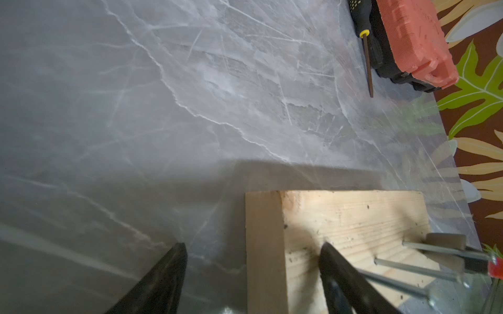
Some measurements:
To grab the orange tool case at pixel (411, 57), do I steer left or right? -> right
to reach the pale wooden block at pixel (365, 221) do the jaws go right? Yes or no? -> yes
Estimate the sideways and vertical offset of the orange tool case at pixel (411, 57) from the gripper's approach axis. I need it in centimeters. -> right by 23.7 cm and up by 9.2 cm
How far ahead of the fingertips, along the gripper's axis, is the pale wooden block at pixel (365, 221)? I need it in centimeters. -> 3.1 cm
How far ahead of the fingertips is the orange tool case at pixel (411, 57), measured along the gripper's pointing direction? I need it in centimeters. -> 22.9 cm
